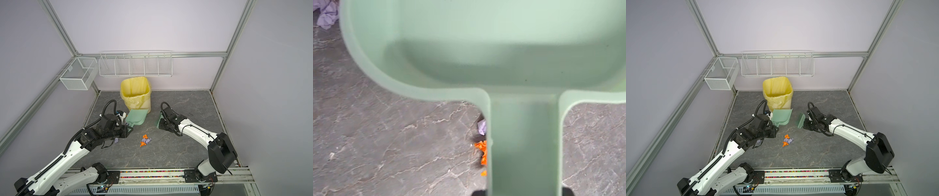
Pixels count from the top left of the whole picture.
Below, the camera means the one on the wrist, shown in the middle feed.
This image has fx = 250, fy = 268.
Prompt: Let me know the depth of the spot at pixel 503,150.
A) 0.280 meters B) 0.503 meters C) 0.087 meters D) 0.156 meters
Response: C) 0.087 meters

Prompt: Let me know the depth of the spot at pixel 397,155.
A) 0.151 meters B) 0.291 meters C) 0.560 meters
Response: B) 0.291 meters

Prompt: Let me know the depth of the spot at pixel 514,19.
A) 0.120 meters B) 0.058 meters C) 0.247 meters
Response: A) 0.120 meters

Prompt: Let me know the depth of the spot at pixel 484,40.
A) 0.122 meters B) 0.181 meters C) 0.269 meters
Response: A) 0.122 meters

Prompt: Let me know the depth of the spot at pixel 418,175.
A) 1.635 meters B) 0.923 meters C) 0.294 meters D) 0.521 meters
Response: C) 0.294 meters

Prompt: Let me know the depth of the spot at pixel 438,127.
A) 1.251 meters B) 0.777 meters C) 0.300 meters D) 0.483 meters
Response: C) 0.300 meters

